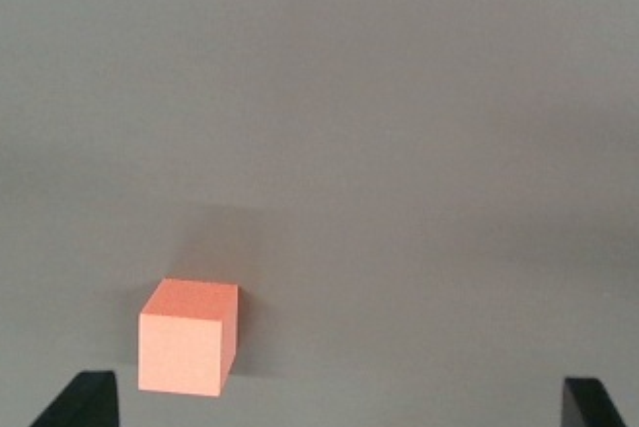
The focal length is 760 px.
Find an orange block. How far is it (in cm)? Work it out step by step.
Location: (186, 316)
Opposite edges: (182, 393), (191, 281)
Span in pixels = √((191 − 182)² + (393 − 281)²) = 112 px
True span ≈ 8.3 cm
Depth = focal length × true span ÷ span in pixels = 760 × 8.3 ÷ 112 = 56.3 cm
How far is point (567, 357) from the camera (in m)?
0.615
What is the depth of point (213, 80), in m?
0.556
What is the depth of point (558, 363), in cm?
61.6
